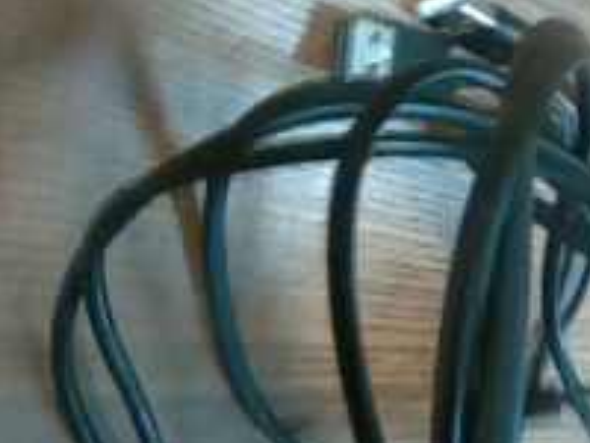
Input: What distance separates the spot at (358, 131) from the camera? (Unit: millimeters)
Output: 184 mm or so.
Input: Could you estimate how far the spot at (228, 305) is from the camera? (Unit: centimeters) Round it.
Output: The camera is 19 cm from the spot at (228, 305).
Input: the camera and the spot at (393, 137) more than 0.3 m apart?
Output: no
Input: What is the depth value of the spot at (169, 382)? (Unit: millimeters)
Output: 191 mm from the camera.
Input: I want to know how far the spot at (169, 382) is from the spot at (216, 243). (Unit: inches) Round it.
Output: Looks like 1 in.
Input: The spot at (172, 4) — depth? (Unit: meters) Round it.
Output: About 0.17 m from the camera.
